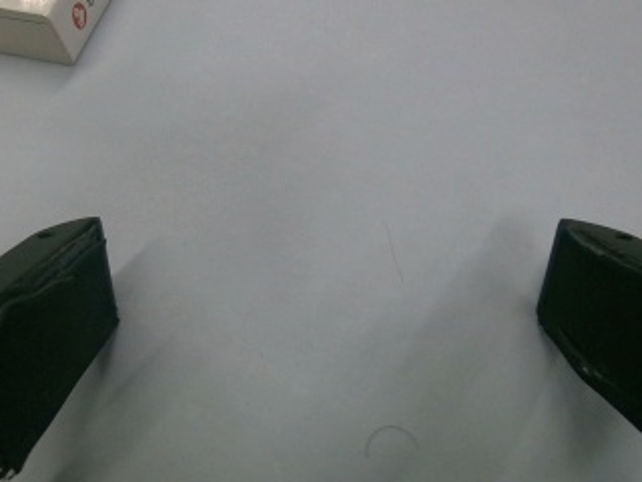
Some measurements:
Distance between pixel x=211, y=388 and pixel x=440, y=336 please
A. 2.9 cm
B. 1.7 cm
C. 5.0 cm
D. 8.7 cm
C
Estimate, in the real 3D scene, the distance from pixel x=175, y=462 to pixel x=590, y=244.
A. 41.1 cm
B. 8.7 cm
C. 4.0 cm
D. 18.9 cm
B
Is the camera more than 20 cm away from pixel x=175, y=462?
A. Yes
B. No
B
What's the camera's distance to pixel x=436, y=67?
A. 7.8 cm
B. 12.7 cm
B
